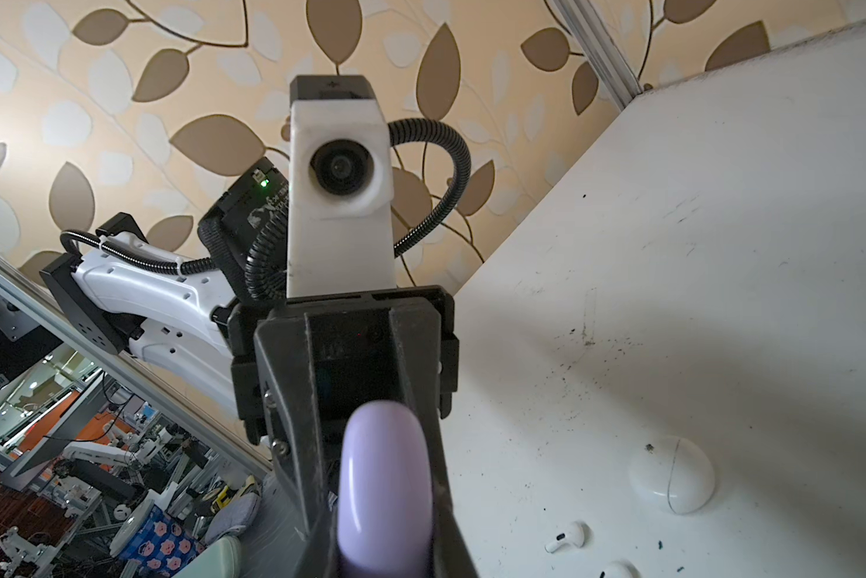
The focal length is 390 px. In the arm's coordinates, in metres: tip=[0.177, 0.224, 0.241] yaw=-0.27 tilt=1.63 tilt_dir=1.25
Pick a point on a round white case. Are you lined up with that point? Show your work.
Round white case: at (673, 475)
Spot straight below the gripper: below the image
Offset right in the image ≈ 0.067 m
Offset up in the image ≈ 0.129 m
Image right, in the arm's axes = (cos(yaw), sin(yaw)) = (cos(-0.27), sin(-0.27)) = (0.964, -0.267)
Image up, in the arm's axes = (-sin(yaw), cos(yaw)) = (0.267, 0.964)
Move = offset right × image right + offset up × image up = 0.067 × (0.964, -0.267) + 0.129 × (0.267, 0.964) = (0.099, 0.106) m
Target = tip + move = (0.177, 0.224) + (0.099, 0.106) = (0.276, 0.330) m
Distance to move = √(0.099² + 0.106²) = 0.145 m
Lined up (within 0.02 m)? 0.145 ≥ 0.02, so no
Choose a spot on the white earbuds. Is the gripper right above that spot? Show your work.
White earbuds: at (566, 536)
Spot straight below the gripper: below the image
Offset right in the image ≈ -0.018 m
Offset up in the image ≈ 0.145 m
Image right, in the arm's axes = (cos(yaw), sin(yaw)) = (cos(-0.27), sin(-0.27)) = (0.964, -0.267)
Image up, in the arm's axes = (-sin(yaw), cos(yaw)) = (0.267, 0.964)
Move = offset right × image right + offset up × image up = -0.018 × (0.964, -0.267) + 0.145 × (0.267, 0.964) = (0.021, 0.145) m
Target = tip + move = (0.177, 0.224) + (0.021, 0.145) = (0.198, 0.369) m
Distance to move = √(0.021² + 0.145²) = 0.147 m
Lined up (within 0.02 m)? 0.147 ≥ 0.02, so no
